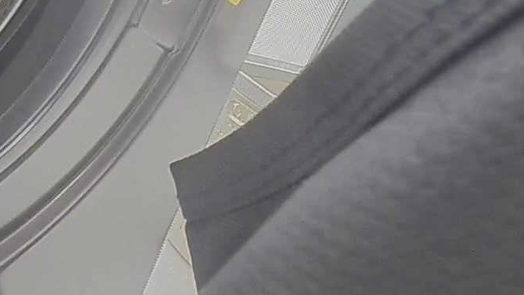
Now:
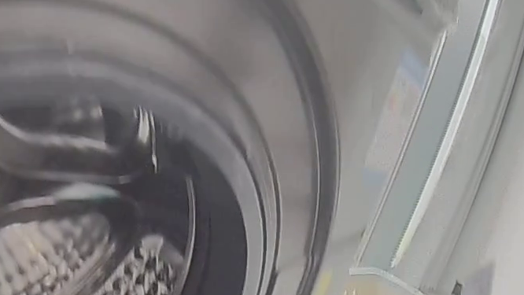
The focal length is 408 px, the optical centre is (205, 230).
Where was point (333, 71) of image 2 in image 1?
out of view
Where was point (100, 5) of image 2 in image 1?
out of view
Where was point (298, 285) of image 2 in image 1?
out of view
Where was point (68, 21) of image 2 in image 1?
out of view
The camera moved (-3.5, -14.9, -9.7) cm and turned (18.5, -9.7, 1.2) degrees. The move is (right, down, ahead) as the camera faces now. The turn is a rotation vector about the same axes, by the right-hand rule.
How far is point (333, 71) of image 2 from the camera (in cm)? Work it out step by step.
Same point in image 1: out of view, so can't triangulate
Depth by eye ≈ 24.5 cm
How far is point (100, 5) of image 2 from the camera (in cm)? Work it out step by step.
Same point in image 1: out of view, so can't triangulate
Depth by eye ≈ 15.1 cm
